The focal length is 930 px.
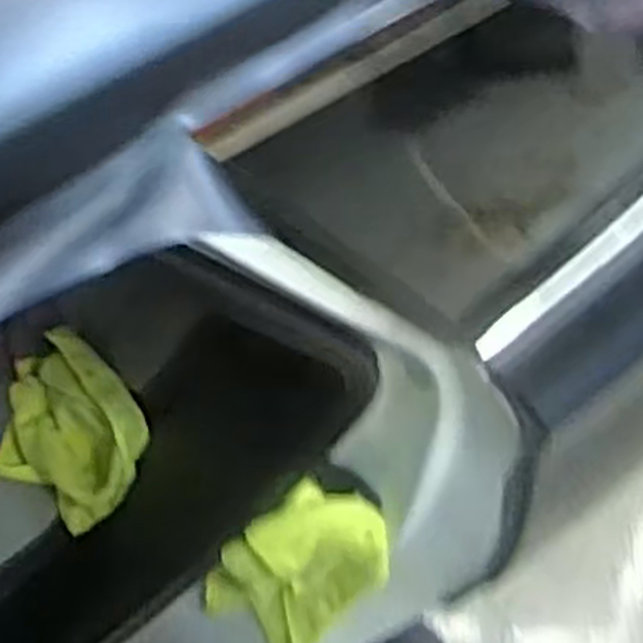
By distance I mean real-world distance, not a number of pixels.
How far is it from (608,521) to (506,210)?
142.4cm

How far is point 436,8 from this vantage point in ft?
1.29

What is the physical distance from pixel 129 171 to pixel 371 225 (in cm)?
35.2

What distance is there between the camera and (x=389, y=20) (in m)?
0.38

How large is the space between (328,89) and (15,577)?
984 millimetres

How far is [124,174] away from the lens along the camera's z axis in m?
0.33

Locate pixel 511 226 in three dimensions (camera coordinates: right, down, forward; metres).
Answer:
(0.130, -0.070, 0.682)

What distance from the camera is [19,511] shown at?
113.9 centimetres

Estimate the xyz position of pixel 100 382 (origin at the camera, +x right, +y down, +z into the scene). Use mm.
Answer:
(-250, 67, 1048)

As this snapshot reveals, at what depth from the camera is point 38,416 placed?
1143 millimetres

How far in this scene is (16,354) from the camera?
1.20 metres

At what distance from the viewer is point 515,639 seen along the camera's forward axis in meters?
1.95

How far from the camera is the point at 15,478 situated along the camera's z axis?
1.13 meters

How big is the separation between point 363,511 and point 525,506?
14.3 cm

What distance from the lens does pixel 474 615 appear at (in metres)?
1.93

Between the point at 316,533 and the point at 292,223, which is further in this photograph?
the point at 316,533

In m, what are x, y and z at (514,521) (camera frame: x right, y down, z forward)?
(0.154, 0.158, 0.861)

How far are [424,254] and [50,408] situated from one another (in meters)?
0.62

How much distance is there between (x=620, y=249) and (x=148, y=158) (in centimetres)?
46.3
